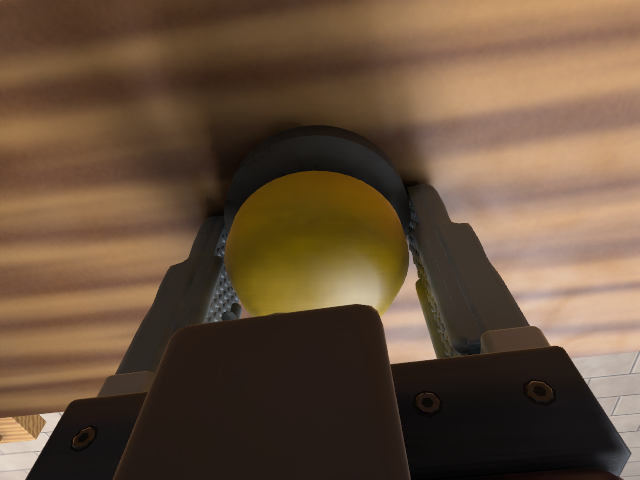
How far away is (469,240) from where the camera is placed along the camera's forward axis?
0.371 feet

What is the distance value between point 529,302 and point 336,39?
142 millimetres

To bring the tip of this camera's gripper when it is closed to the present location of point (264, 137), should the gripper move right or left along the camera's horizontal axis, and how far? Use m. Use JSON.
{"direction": "left", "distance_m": 0.020}

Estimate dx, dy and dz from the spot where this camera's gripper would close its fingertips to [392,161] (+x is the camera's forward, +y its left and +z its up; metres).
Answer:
(-0.017, -0.026, 0.024)

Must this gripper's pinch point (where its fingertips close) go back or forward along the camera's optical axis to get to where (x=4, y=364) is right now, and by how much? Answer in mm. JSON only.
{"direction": "forward", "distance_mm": 47}

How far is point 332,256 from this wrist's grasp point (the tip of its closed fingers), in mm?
52

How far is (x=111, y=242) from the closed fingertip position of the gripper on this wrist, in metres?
0.086

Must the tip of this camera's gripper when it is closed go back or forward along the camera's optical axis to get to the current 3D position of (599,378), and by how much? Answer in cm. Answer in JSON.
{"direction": "forward", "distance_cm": 143.5}

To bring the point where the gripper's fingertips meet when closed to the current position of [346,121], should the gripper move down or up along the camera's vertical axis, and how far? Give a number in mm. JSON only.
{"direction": "up", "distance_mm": 36}

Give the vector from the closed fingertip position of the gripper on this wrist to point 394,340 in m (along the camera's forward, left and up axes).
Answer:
(0.037, -0.037, -0.054)

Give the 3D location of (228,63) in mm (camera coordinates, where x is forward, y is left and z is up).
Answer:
(123, 29, 55)

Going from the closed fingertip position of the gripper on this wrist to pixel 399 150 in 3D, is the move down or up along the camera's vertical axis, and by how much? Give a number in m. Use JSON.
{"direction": "up", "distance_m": 0.028}

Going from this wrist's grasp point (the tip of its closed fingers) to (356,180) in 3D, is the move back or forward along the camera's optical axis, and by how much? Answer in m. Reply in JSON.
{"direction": "back", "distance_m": 0.042}

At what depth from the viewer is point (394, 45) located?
120mm

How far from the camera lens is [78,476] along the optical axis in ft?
0.213

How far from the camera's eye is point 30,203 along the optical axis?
0.151 metres

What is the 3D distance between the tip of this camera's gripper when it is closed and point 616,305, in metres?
0.143

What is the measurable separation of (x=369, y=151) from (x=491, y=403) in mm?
86

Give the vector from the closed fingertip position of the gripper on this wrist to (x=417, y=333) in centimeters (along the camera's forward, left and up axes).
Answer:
(3.4, -4.7, -5.0)

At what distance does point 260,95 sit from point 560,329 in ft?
0.575
